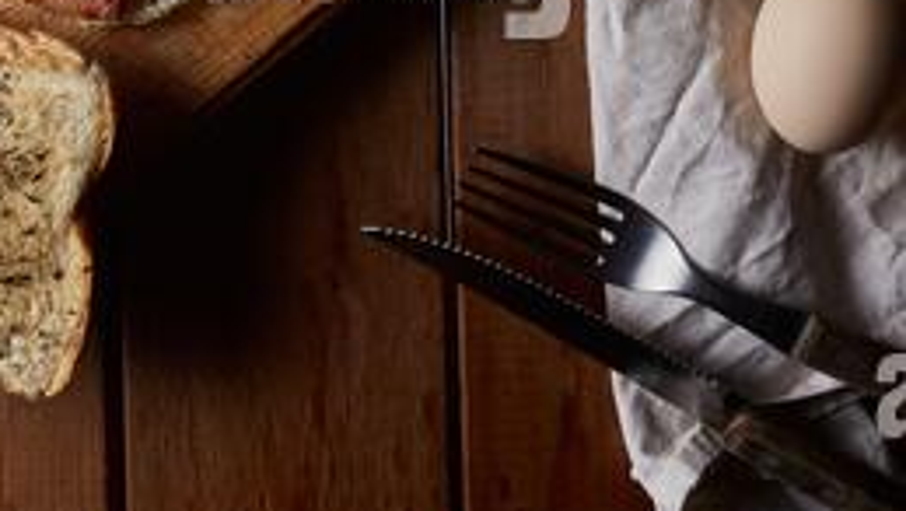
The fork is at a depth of 76.2 cm.
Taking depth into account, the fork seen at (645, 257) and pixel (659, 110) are 4.0 cm apart.
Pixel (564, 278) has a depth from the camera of 77.6 cm.
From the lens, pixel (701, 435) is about 76.3 cm away.
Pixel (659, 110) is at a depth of 76.9 cm.
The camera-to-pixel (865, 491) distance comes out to 75.3 cm.
